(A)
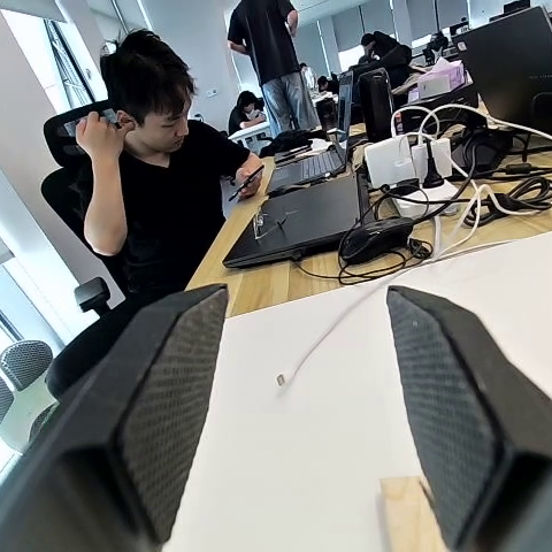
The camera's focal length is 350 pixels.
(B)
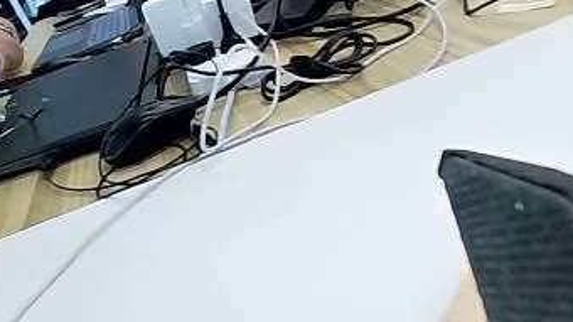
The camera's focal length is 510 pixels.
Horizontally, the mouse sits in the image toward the left.
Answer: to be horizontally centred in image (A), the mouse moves left.
